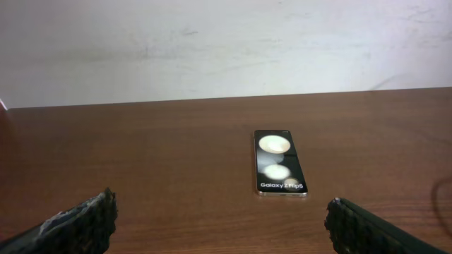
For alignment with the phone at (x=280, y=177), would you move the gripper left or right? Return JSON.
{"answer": "right"}
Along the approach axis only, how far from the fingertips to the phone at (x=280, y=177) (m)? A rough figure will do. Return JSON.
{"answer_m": 0.21}
